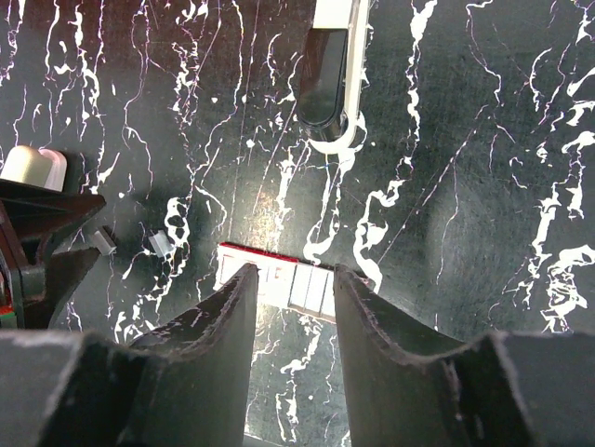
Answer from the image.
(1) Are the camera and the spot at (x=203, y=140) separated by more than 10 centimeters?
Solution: yes
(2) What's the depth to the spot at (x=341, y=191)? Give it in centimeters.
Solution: about 28.4 centimeters
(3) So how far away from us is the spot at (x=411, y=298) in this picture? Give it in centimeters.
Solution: about 27.8 centimeters
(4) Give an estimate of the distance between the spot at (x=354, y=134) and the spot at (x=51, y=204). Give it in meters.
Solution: about 0.238 meters
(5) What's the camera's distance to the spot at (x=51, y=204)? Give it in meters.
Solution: about 0.276 meters
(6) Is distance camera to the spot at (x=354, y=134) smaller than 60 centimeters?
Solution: yes
